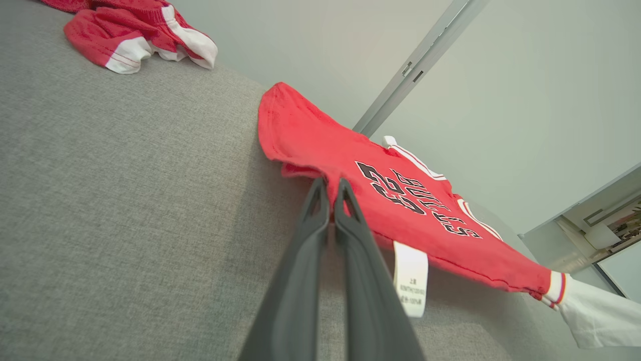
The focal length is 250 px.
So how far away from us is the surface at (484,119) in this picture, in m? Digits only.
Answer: 0.765
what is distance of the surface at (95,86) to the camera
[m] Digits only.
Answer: 0.195
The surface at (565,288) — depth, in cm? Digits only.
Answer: 24.0
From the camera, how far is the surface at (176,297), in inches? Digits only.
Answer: 5.2
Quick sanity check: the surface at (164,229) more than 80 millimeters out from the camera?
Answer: yes
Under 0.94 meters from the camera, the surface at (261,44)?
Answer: yes
